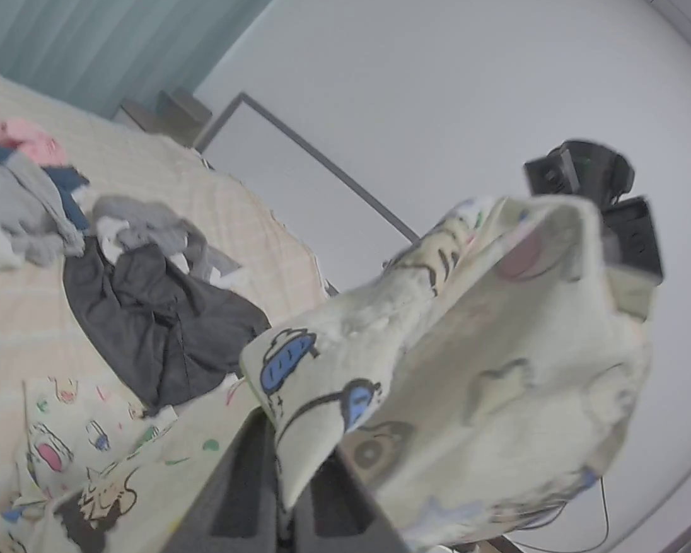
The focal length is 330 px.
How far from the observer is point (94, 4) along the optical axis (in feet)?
2.545

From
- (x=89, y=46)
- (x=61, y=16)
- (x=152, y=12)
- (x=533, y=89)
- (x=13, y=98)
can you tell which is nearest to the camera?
(x=13, y=98)

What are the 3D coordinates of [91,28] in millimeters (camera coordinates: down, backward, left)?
(-1016, -845, 1008)

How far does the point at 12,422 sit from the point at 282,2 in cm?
216.2

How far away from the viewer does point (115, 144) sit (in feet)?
2.927

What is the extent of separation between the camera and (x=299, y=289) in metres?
1.108

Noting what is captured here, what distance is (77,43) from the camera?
0.845 meters

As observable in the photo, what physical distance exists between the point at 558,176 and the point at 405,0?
6.032ft

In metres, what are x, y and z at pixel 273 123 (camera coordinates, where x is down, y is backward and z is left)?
(-0.784, -1.528, 0.353)

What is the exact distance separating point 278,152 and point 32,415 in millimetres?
1519

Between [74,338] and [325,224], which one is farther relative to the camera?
[325,224]

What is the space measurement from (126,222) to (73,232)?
0.120m

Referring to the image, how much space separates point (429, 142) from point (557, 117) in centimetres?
64.7

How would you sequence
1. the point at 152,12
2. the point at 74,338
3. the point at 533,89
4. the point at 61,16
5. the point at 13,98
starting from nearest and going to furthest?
the point at 74,338, the point at 13,98, the point at 61,16, the point at 152,12, the point at 533,89

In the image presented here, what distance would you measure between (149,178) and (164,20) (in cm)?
94.0

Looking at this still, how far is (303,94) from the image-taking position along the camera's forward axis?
59.73 inches

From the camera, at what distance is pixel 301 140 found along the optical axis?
150.8 cm

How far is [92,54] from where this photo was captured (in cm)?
94.4

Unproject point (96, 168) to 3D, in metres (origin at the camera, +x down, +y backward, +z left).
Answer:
(-0.283, -0.682, 0.659)

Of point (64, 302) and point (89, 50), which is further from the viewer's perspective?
point (89, 50)

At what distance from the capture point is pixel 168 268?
0.537 m

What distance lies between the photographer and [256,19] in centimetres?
151.6

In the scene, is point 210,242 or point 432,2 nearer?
point 210,242
